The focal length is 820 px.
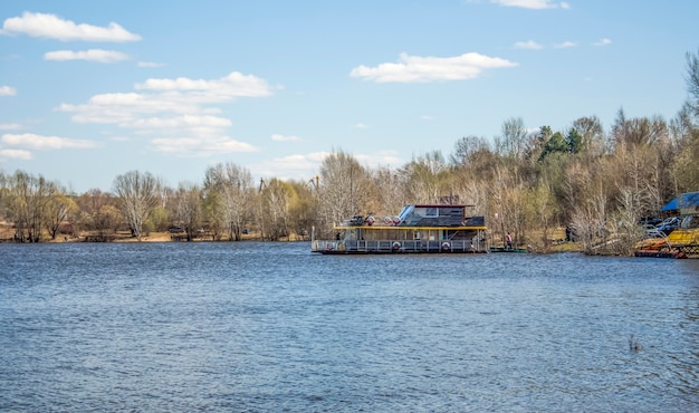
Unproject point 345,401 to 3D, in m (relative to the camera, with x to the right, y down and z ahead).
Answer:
(-0.10, 4.98, 21.08)

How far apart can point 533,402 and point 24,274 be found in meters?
50.7

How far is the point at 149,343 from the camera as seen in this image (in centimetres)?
2947

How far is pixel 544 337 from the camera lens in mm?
29766

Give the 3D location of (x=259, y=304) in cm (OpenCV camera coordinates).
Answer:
(-444, 483, 4075)

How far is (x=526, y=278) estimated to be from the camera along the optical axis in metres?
53.6

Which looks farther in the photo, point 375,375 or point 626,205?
point 626,205

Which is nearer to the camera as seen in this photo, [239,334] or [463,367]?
[463,367]

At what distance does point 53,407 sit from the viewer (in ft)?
67.9

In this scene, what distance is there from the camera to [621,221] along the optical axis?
72000 mm

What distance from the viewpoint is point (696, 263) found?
5984 centimetres

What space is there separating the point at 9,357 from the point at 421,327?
14.9 m

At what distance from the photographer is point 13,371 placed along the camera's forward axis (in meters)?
25.0

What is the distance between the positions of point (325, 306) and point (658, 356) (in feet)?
56.0

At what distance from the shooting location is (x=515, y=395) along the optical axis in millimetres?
21500

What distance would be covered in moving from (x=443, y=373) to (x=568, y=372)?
3680mm

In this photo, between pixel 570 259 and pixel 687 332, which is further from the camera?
pixel 570 259

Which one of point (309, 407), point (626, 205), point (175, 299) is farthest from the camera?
point (626, 205)

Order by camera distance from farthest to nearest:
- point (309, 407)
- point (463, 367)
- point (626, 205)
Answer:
1. point (626, 205)
2. point (463, 367)
3. point (309, 407)

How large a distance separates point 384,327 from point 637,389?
12.1 meters

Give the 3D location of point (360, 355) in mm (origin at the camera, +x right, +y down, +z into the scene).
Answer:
(344, 4827, 26703)

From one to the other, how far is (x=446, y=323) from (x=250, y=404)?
14123 mm

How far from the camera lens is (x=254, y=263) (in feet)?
232
